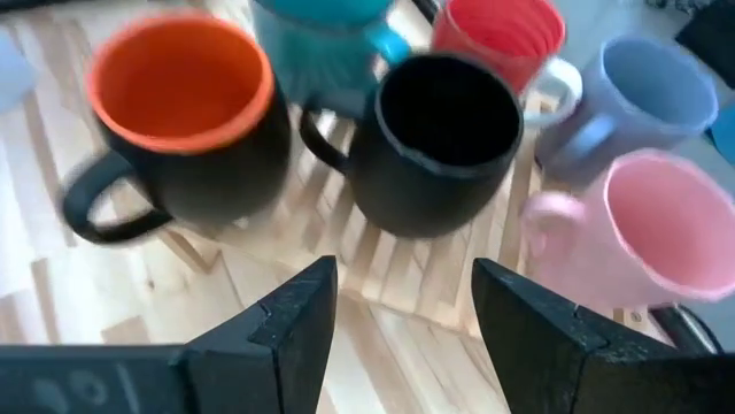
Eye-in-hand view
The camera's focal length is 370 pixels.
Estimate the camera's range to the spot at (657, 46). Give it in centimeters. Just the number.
26.4
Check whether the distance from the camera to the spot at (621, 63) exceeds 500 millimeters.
Nope.
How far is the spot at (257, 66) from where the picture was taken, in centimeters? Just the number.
21.0
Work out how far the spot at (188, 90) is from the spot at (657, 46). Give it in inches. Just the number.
12.8
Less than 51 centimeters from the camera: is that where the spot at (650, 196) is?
Yep.
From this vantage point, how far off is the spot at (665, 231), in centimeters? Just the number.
23.6
